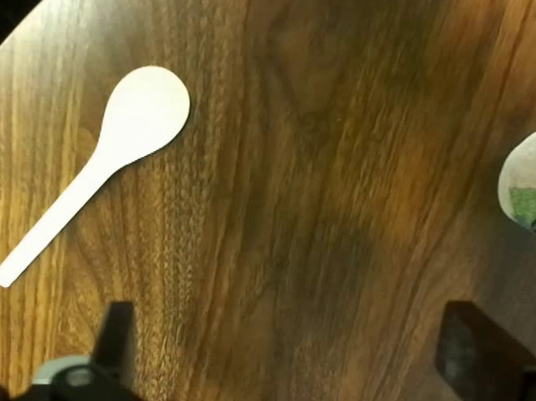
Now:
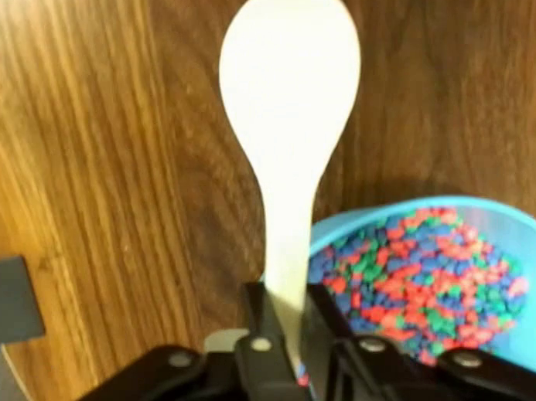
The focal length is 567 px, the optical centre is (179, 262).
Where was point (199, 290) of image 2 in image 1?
out of view
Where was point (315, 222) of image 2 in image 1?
out of view
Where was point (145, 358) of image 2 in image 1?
on the gripper
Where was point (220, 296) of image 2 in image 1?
out of view
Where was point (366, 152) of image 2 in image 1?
[210, 379]
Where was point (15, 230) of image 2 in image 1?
out of view
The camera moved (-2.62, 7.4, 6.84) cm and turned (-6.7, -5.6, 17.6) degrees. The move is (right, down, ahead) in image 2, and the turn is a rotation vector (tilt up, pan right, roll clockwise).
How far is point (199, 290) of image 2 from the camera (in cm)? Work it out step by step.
Same point in image 1: out of view, so can't triangulate
Estimated depth ≈ 30.9 cm
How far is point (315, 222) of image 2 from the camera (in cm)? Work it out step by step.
Same point in image 1: out of view, so can't triangulate
Estimated depth ≈ 30.2 cm
